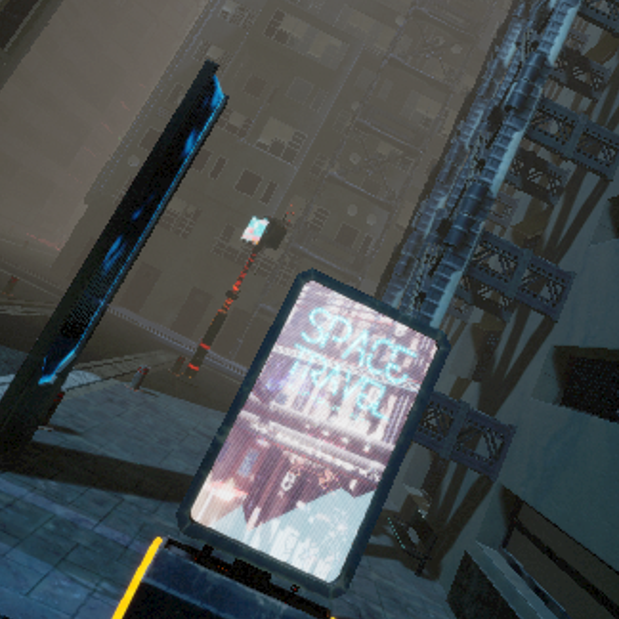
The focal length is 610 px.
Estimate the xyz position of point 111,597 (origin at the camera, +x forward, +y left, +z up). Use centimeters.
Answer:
(636, 172, -251)

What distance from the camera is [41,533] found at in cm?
690

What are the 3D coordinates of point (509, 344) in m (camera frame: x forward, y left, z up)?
(12.95, -4.30, -0.72)

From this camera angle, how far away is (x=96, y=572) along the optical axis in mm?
6661

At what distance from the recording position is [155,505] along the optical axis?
9.01 metres

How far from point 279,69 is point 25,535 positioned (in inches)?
1301

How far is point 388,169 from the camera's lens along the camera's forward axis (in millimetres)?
34507

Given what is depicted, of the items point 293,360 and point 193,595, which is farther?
point 293,360

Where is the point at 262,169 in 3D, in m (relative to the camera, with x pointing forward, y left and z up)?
(32.87, 2.45, 7.70)

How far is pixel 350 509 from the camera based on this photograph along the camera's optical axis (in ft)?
35.2

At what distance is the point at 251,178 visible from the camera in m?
33.0

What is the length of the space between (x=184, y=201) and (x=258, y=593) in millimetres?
31242

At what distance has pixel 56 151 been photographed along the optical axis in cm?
5550

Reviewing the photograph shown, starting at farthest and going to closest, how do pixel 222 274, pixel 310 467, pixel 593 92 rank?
pixel 222 274, pixel 310 467, pixel 593 92

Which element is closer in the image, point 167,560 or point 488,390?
point 167,560

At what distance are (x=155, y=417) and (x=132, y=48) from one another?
5186 cm

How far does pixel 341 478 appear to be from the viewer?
1147 centimetres

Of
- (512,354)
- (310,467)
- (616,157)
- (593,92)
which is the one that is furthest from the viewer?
(310,467)

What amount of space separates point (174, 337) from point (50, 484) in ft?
77.1

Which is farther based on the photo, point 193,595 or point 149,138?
point 149,138

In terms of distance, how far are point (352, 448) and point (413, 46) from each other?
29962 mm

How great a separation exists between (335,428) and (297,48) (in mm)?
24236

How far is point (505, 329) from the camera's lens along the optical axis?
44.6 ft
